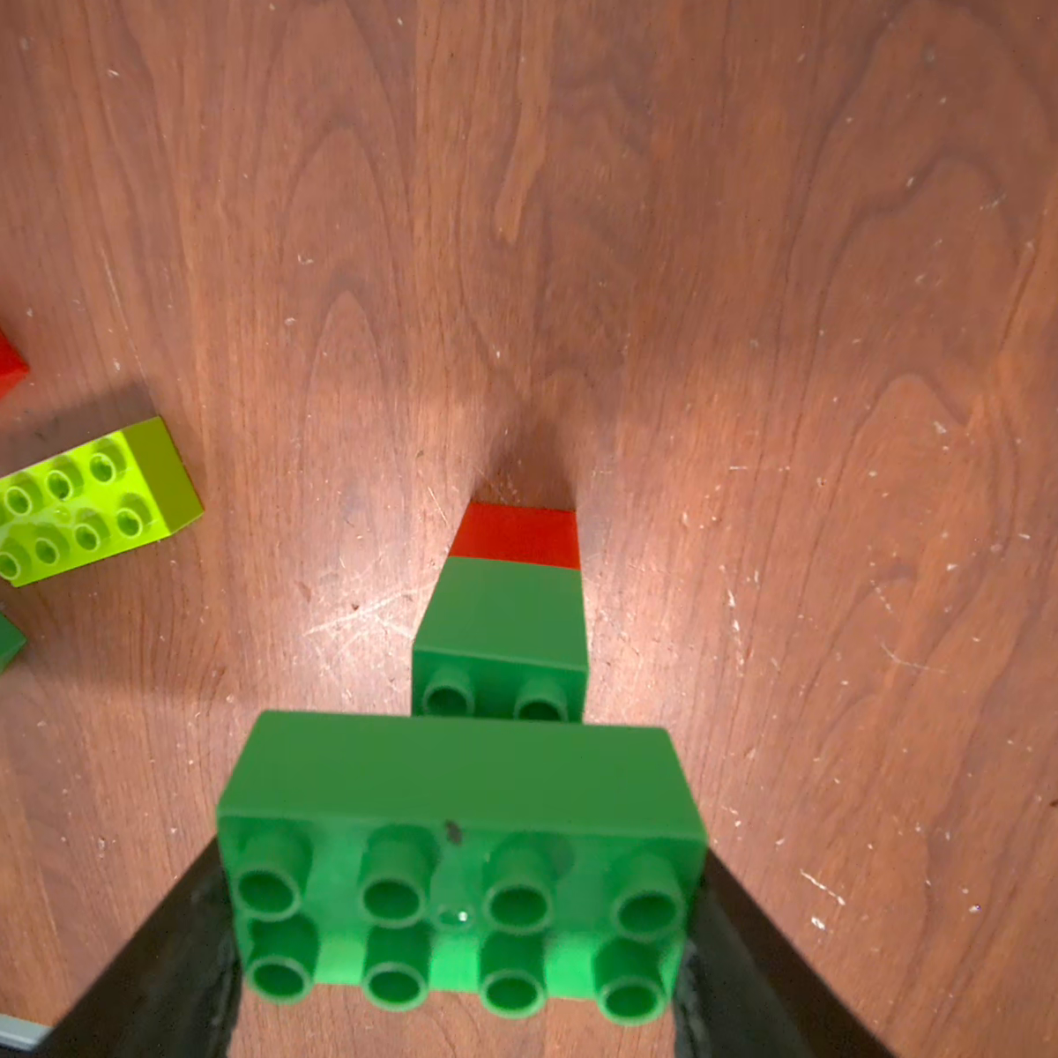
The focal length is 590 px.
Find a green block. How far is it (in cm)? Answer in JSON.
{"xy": [483, 857], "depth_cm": 7.6}
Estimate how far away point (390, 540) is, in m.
0.186
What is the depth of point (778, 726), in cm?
18.7
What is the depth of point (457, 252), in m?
0.158
